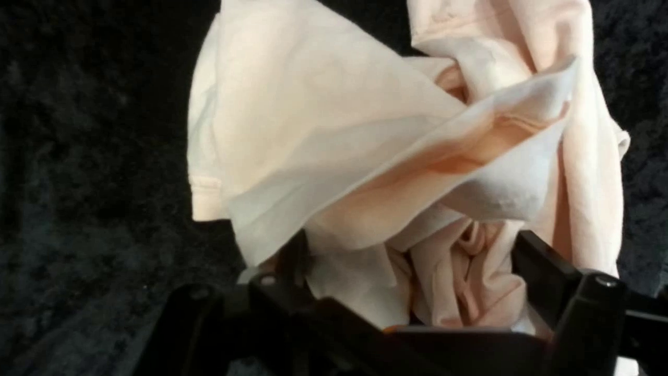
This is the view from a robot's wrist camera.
Q: Need to know the nearer one: pixel [511, 191] or pixel [581, 344].
A: Pixel [581, 344]
Q: Looking at this photo, is pixel [253, 66] farther from the camera than pixel [177, 210]?
A: No
Q: how far is it pixel [253, 66] to pixel [186, 132]
In centimetres, please. Round it. Don't use digits.
A: Five centimetres
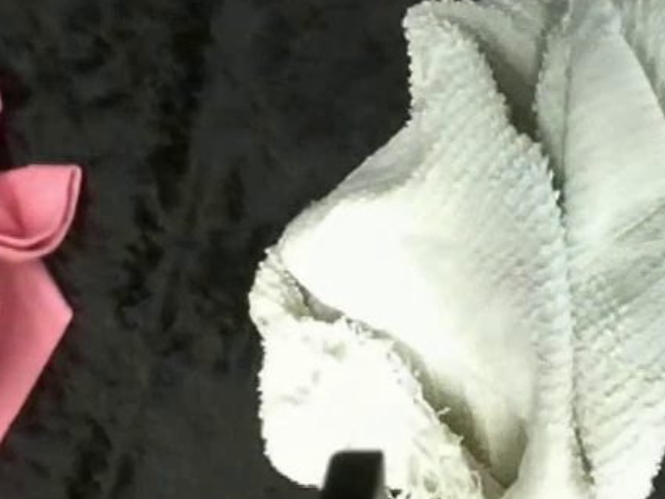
Q: Need to know the nearer one: pixel [77, 410] or pixel [318, 201].
A: Pixel [318, 201]
Q: Looking at this photo, is pixel [423, 58] farther from the camera than pixel [161, 362]?
A: No
Q: how far is it pixel [302, 288] to pixel [423, 58]
In centimetres, please. Round it. Don't use digits.
A: Eight centimetres
